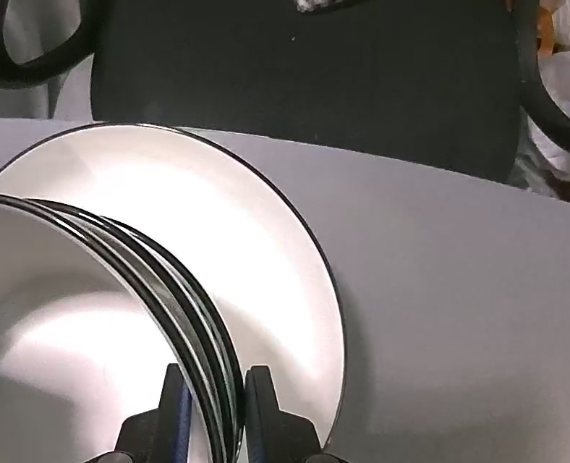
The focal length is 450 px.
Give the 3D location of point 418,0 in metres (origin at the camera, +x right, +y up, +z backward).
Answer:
(0.155, 0.256, -0.435)

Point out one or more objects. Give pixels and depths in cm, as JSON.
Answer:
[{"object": "black office chair", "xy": [303, 75], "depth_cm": 43.8}, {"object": "grey table", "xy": [555, 379], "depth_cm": 18.3}]

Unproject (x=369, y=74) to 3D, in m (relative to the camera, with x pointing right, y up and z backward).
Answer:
(0.090, 0.161, -0.435)

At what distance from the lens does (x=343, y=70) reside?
437 millimetres

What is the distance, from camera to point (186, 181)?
156 millimetres

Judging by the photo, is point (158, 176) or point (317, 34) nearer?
point (158, 176)

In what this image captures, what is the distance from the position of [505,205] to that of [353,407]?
0.12 m

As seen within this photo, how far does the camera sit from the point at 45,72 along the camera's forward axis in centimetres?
38.8

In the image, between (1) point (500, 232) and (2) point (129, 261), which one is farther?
(1) point (500, 232)

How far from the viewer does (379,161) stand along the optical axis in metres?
0.19

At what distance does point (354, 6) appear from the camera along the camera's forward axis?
44.0 centimetres

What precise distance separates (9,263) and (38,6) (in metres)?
0.96

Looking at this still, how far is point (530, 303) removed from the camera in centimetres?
18.6

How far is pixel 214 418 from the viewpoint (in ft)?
0.29

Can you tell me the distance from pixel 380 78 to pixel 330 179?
0.29 meters

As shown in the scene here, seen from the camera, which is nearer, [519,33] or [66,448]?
[66,448]

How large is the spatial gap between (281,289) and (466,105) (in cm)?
36.5

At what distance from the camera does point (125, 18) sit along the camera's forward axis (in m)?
0.45
